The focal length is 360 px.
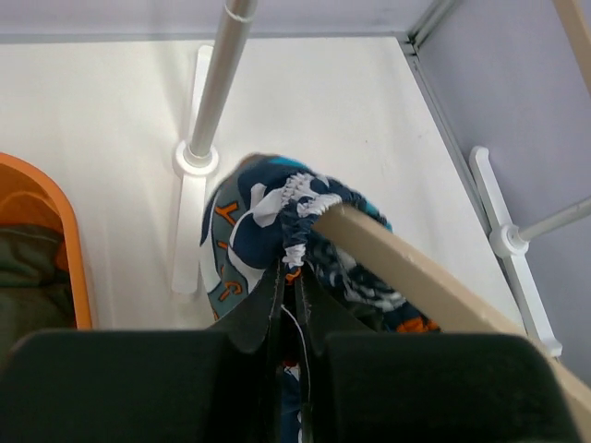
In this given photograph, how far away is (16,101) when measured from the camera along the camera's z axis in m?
0.441

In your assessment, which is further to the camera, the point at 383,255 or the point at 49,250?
the point at 49,250

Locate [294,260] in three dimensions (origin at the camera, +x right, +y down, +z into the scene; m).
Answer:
(-0.001, 0.012, 0.121)

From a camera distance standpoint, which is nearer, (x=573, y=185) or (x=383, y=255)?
(x=383, y=255)

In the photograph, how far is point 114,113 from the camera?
18.66 inches

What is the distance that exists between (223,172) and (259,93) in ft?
0.493

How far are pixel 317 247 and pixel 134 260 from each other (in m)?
0.337

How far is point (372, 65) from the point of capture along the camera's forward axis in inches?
25.86

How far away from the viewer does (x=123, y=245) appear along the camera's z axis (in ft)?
1.394

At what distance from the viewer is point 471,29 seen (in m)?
0.645

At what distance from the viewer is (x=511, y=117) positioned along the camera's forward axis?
616 mm

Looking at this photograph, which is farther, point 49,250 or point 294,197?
point 49,250

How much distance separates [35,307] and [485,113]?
724 mm

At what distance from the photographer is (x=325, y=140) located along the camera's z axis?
1.858 ft

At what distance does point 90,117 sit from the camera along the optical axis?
0.463 meters

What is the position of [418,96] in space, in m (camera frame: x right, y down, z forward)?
(0.227, -0.240, 0.667)

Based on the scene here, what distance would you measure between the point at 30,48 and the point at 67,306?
0.371m

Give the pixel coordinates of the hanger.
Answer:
(416, 272)
